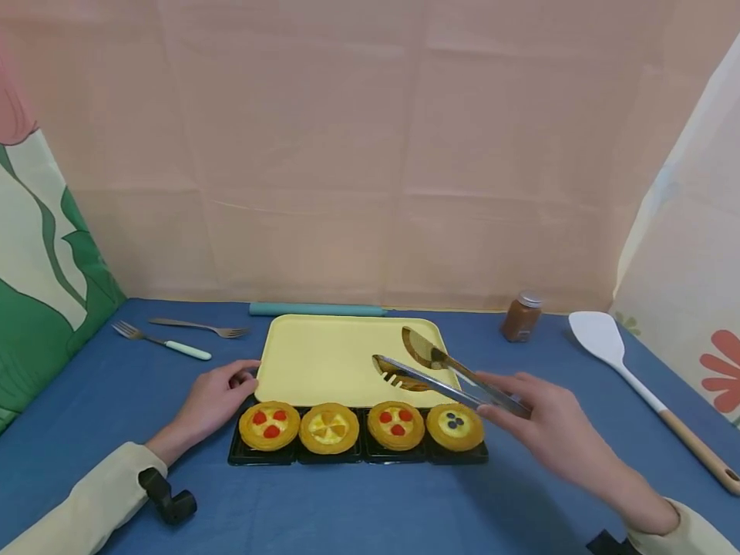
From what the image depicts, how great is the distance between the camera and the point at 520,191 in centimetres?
60.6

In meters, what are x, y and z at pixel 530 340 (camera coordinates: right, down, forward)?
(0.308, 0.135, 0.711)

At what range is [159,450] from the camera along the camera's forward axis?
1.290 feet

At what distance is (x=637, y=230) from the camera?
76.1cm

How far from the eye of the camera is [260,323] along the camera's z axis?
67.3 centimetres

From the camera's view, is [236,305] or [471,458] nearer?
[471,458]

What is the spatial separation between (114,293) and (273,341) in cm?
32.0

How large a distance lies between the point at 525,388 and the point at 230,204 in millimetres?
517

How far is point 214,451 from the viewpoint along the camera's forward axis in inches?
17.69

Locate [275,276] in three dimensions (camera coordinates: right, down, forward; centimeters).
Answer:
(-18.6, -0.2, 70.9)

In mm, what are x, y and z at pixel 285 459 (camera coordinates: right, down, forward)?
(-103, 246, 443)

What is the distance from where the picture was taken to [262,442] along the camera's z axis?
42.7 centimetres

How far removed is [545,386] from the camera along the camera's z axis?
38.2 centimetres

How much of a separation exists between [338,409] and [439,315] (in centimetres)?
37.0

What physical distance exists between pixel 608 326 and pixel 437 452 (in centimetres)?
46.8

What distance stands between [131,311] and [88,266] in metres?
0.125

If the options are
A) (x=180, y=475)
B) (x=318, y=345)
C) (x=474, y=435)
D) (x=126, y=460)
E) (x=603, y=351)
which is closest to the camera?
(x=126, y=460)

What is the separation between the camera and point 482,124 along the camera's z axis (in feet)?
1.809

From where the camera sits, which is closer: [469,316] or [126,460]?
[126,460]

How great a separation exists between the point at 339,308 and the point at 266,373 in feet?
0.719

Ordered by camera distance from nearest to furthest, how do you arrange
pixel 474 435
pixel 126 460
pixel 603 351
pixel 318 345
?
pixel 126 460, pixel 474 435, pixel 318 345, pixel 603 351

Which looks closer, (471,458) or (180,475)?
(180,475)

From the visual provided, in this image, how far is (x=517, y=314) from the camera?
679mm
